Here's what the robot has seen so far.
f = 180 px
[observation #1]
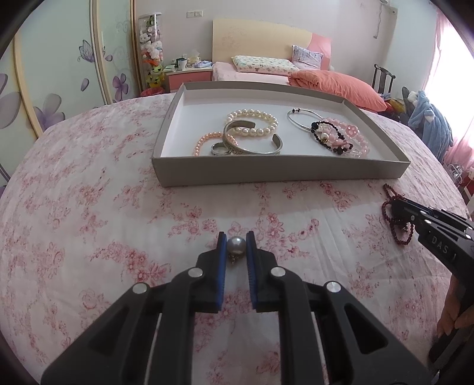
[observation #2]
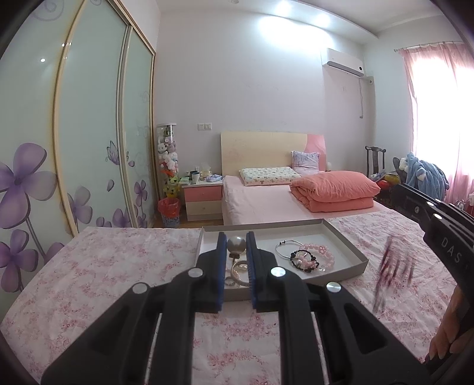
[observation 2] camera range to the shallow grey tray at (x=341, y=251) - 0.355 m.
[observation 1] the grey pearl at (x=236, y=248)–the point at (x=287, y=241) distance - 0.041 m.
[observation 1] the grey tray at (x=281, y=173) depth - 0.159 m.
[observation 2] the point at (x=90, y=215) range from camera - 0.873 m.
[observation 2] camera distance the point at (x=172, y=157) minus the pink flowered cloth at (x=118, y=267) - 1.738 m.
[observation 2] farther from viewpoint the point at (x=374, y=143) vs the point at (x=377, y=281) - The point at (x=374, y=143).
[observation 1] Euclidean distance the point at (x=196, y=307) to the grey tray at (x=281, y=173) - 0.129 m.
